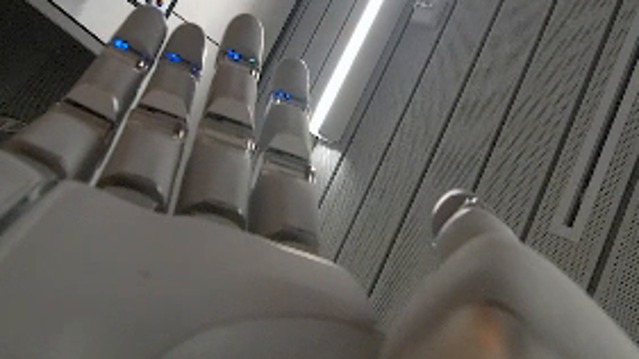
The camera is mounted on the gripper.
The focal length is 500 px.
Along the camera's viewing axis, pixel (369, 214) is 184.1 centimetres out.
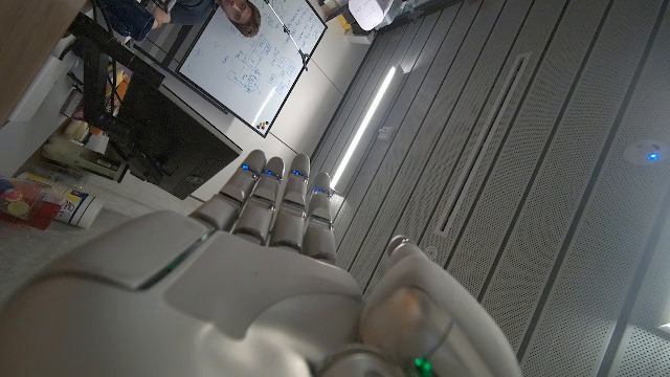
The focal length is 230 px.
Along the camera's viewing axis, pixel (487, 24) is 180.9 centimetres out.
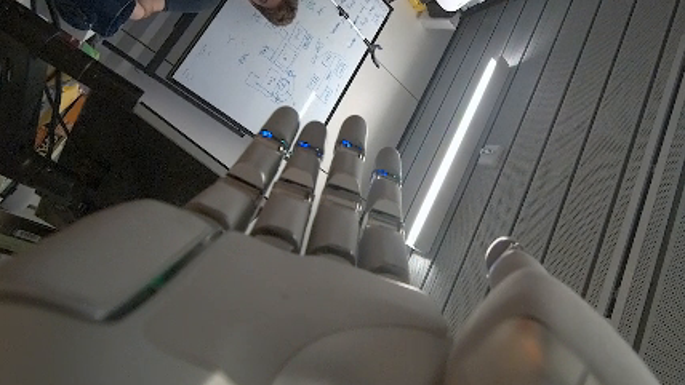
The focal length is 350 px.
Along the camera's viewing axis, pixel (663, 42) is 136.8 centimetres out.
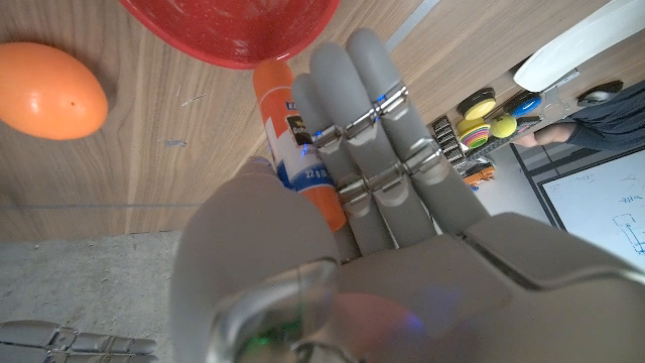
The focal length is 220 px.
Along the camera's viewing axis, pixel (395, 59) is 32.3 centimetres out.
